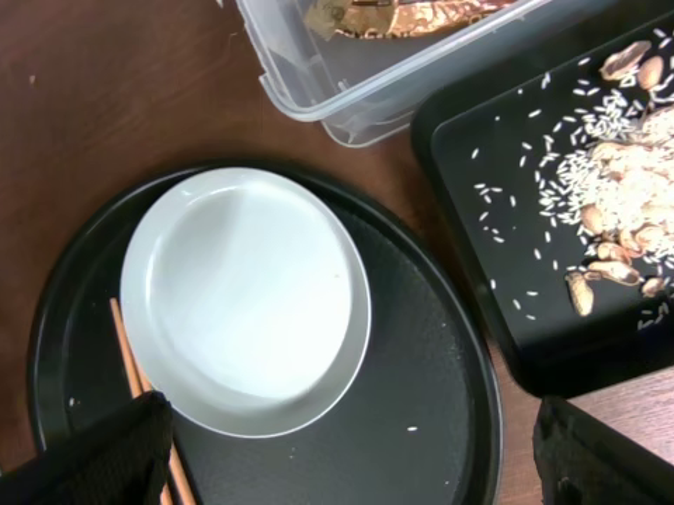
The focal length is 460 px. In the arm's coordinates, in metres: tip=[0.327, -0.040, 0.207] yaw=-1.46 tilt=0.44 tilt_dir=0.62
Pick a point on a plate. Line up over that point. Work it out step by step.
Plate: pixel (246, 298)
Spot straight below the gripper: (422, 289)
Gap right in the picture ≈ -0.125 m
Gap up in the picture ≈ -0.011 m
Picture right, in the arm's axes = (cos(yaw), sin(yaw)) = (cos(-1.46), sin(-1.46)) = (0.111, -0.994)
Picture up, in the arm's axes = (-sin(yaw), cos(yaw)) = (0.994, 0.111)
Move = gap right * picture right + gap up * picture up = -0.125 * (0.111, -0.994) + (-0.011) * (0.994, 0.111) = (-0.025, 0.123) m
Goal = tip + move = (0.327, -0.040) + (-0.025, 0.123) = (0.302, 0.083) m
Distance to move = sqrt((-0.025)^2 + 0.123^2) = 0.126 m
Lined up already (within 0.02 m)? 0.126 >= 0.02, so no
